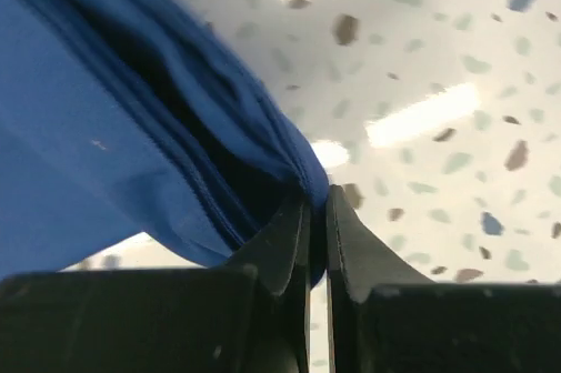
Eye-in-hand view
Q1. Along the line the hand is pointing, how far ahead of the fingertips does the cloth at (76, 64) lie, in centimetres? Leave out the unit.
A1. 9.8

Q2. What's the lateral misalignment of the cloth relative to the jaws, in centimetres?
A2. 13.0 left

